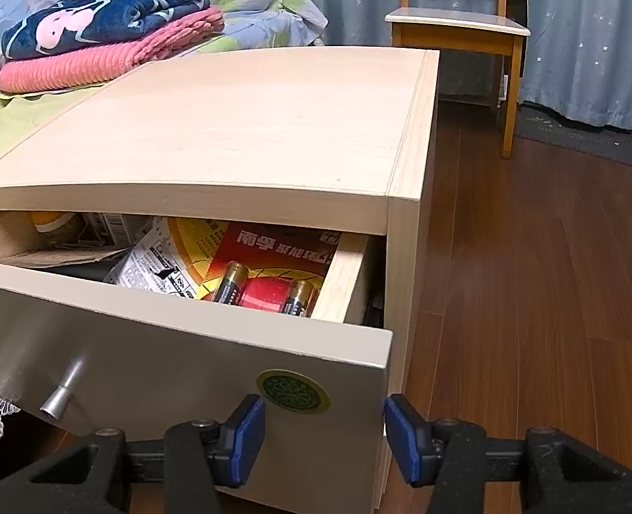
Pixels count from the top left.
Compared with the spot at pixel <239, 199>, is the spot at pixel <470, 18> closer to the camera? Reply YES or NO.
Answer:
NO
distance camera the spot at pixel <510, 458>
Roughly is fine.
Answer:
I'd estimate 3 inches.
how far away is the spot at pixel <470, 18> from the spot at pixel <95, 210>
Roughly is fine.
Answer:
The distance is about 46 inches.
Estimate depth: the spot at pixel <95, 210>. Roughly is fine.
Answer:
I'd say 10 inches.
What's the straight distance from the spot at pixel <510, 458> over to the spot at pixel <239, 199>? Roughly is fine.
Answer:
Around 7 inches.
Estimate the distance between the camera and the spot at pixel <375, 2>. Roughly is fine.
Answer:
54 inches or so.
